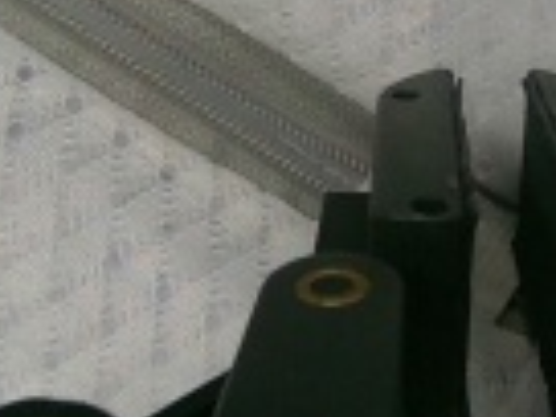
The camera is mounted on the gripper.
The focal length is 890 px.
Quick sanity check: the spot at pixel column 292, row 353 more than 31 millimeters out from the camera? Yep
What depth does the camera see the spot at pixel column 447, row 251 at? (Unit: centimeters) 7.4 centimeters.
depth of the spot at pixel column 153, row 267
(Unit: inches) Somewhere near 4.7 inches.
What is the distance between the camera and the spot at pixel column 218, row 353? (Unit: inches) Somewhere near 4.1 inches.
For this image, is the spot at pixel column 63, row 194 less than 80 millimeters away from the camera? Nope
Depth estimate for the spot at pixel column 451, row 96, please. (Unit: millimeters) About 92 millimeters from the camera.
